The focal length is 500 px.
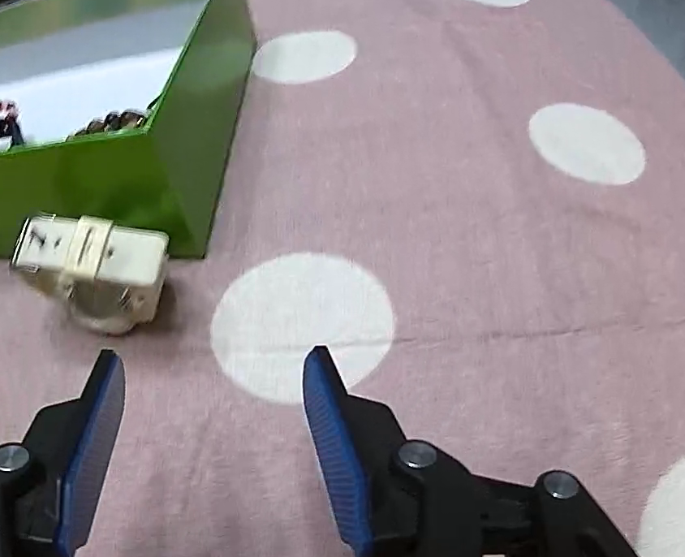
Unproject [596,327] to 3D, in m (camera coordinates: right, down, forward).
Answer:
(0.107, 0.022, 0.188)

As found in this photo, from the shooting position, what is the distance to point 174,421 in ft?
0.57

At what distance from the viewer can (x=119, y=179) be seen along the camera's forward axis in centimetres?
17.6

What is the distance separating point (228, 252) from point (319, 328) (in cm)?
5.8

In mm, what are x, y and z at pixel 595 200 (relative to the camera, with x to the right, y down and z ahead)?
(129, -34, 226)

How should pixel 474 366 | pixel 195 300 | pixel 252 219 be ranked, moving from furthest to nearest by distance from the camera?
pixel 252 219, pixel 195 300, pixel 474 366

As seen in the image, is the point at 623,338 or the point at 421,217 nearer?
the point at 623,338

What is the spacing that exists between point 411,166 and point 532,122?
84mm

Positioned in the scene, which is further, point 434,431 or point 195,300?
point 195,300

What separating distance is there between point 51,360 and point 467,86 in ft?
0.89

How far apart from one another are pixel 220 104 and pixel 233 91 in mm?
28

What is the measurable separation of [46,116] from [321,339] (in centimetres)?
27.0

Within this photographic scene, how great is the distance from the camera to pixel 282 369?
187 mm

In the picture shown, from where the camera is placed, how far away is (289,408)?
7.00 inches

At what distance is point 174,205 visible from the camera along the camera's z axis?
0.19 meters

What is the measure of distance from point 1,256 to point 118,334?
0.10 metres

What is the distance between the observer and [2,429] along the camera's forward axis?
17.0cm

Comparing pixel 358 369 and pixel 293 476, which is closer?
pixel 293 476

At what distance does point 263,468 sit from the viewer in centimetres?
16.5

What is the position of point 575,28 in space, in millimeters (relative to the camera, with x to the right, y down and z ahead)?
(194, -182, 325)

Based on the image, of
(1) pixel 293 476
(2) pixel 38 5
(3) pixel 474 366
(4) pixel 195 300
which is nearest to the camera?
(1) pixel 293 476

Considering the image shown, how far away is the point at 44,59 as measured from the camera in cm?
32.8

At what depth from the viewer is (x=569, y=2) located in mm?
352
